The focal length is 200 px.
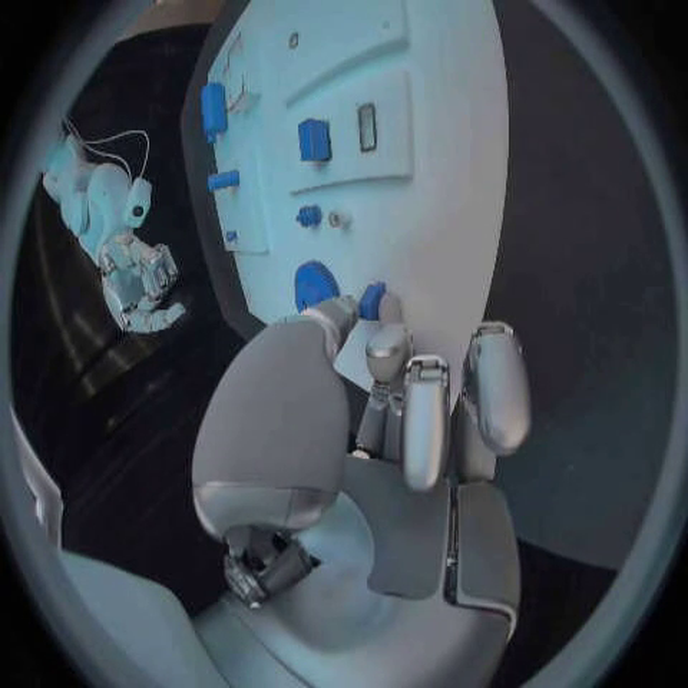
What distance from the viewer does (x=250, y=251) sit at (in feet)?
0.783

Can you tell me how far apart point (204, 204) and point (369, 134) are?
0.469 meters

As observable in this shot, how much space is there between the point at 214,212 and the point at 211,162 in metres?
0.089

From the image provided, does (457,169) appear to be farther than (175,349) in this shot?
No

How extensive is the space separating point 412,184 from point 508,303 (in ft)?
0.265

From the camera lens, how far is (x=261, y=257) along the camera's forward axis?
244 mm

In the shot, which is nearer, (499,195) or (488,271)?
(499,195)

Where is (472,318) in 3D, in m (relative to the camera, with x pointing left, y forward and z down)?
(-0.079, 0.105, -0.013)

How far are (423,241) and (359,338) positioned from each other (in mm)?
96

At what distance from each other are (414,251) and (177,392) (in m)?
1.232

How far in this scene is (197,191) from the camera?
1.167ft

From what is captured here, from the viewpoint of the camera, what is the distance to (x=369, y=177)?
0.103m

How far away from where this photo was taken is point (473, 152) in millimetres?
66

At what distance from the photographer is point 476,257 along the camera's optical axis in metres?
0.089

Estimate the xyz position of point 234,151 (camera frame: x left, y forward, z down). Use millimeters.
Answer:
(148, 183, -205)

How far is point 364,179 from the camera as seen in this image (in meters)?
0.110

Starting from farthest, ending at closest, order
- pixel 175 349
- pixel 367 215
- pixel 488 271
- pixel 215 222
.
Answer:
pixel 175 349 → pixel 215 222 → pixel 367 215 → pixel 488 271

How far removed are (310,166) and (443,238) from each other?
10.8cm

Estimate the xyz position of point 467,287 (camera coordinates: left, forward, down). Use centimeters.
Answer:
(-7.3, 10.0, -2.7)

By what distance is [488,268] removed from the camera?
0.087 metres

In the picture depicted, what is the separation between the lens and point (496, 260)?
85mm

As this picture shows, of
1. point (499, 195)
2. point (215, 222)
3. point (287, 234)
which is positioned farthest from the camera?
point (215, 222)

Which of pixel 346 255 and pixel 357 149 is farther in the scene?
pixel 346 255
